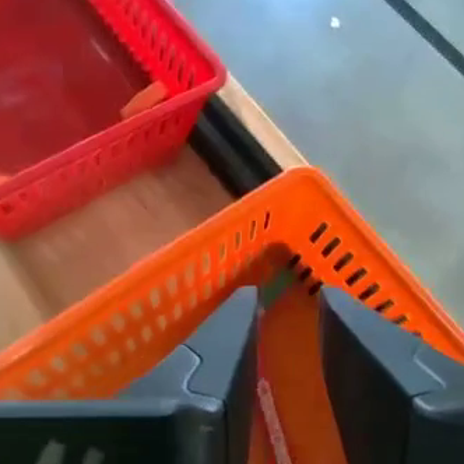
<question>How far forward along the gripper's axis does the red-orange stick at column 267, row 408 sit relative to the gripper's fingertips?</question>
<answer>4.4cm</answer>
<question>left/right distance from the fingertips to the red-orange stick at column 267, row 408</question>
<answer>0.4cm left</answer>
